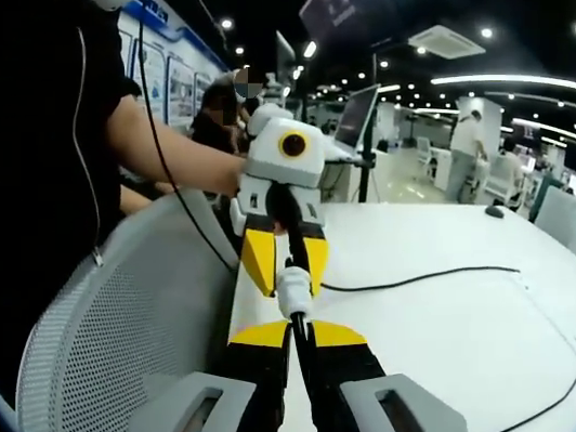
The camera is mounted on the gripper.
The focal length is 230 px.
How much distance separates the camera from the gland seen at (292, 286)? 5.2 inches
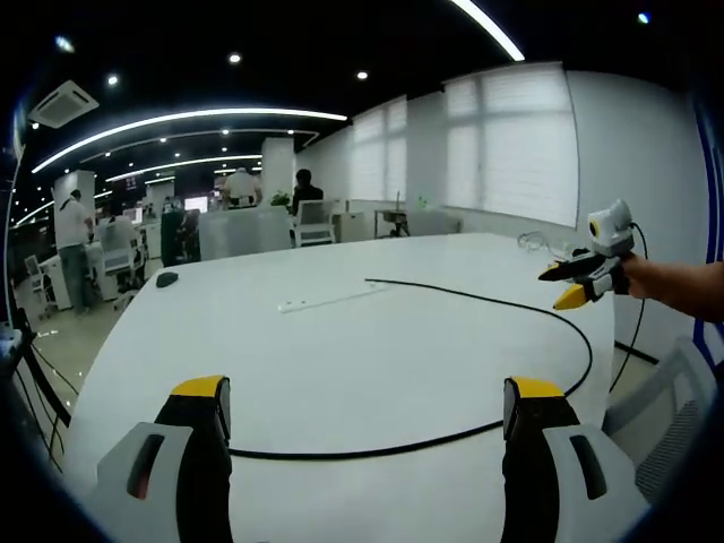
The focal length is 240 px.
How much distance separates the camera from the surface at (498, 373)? 11.8 inches
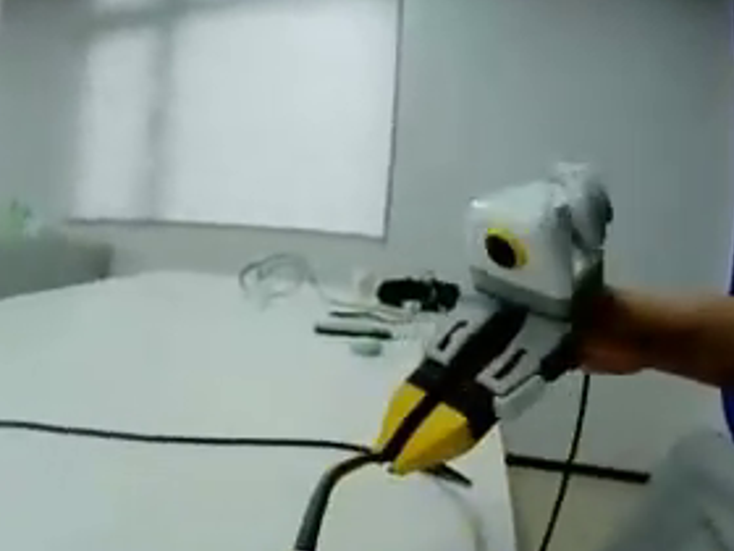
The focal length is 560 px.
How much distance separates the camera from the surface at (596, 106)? 90.6 inches
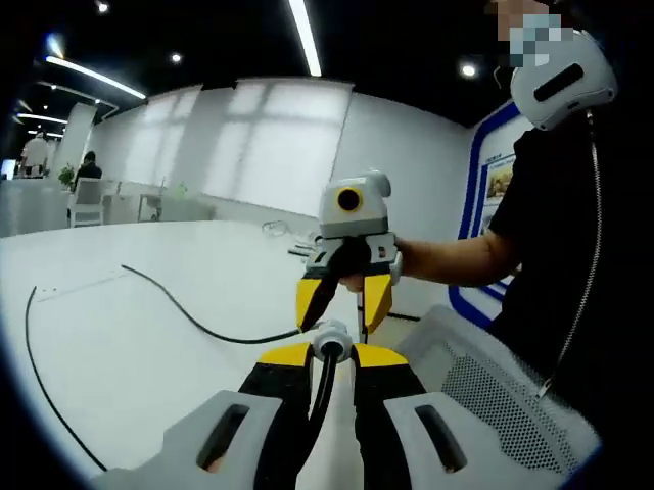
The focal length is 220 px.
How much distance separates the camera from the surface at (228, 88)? 91.7 inches
